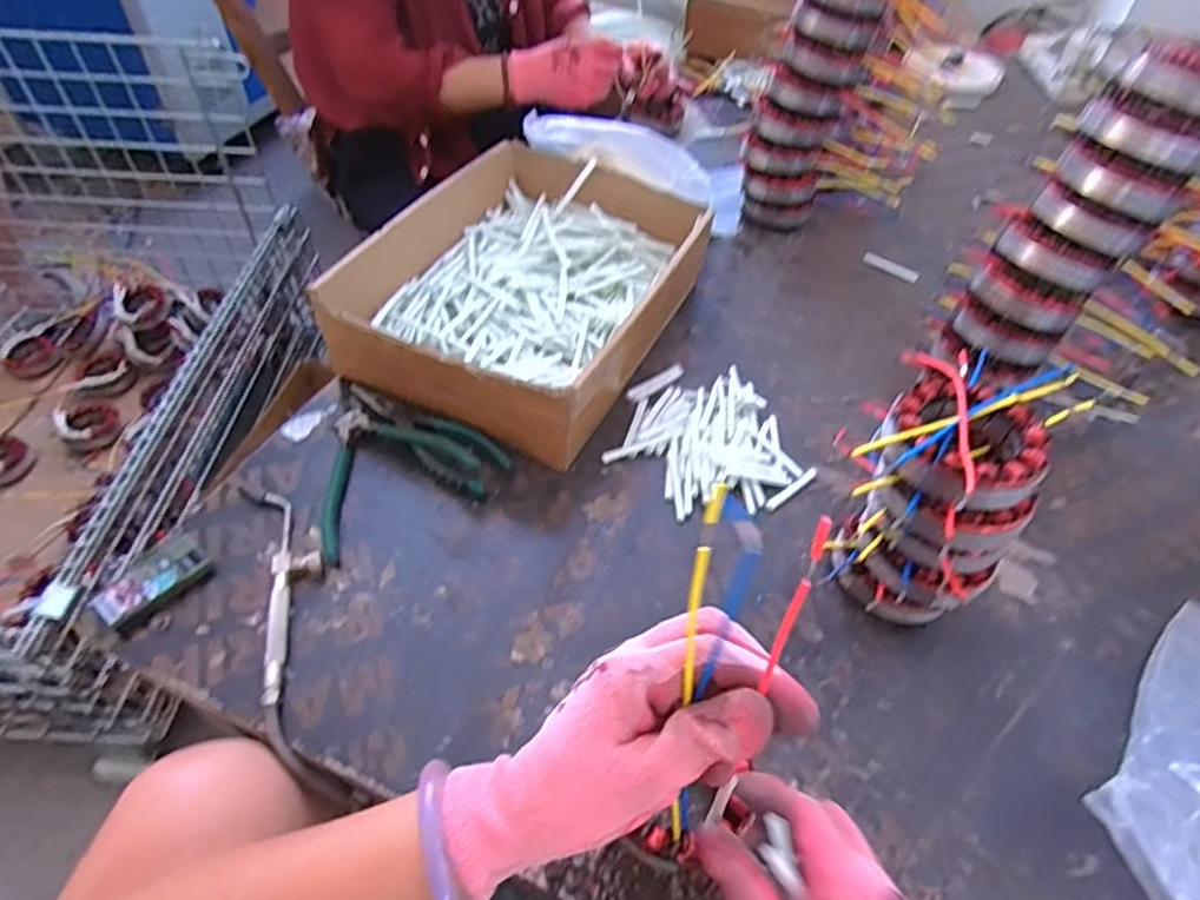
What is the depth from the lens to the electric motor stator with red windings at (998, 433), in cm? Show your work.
Edges: (895, 430), (1048, 431)
Actual size parallel to the image plane: about 8.9 cm
Size in the image = sqrt((1048 - 895)^2 + (431 - 430)^2) = 153 px
Focal length: about 680 px
Distance = focal length * actual size / size in the image = 680 * 8.9 / 153 = 39.6 cm
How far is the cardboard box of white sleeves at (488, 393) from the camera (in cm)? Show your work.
Edges: (316, 278), (614, 406)
Actual size parallel to the image plane: about 30.3 cm
Size in the image = sqrt((614 - 316)^2 + (406 - 278)^2) = 324 px
Distance = focal length * actual size / size in the image = 680 * 30.3 / 324 = 63.6 cm
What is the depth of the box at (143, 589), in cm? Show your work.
Edges: (97, 619), (201, 545)
Actual size parallel to the image plane: about 8.6 cm
Size in the image = sqrt((201 - 97)^2 + (619 - 545)^2) = 128 px
Distance = focal length * actual size / size in the image = 680 * 8.6 / 128 = 45.7 cm
